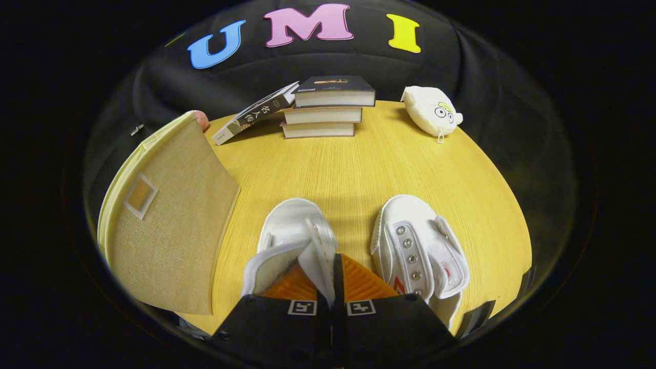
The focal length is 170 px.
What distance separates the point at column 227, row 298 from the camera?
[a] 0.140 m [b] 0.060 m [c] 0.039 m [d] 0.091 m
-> a
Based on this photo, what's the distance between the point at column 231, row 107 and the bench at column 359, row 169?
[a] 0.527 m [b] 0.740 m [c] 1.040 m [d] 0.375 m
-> b
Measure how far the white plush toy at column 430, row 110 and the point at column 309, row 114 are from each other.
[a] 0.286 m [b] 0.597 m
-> a
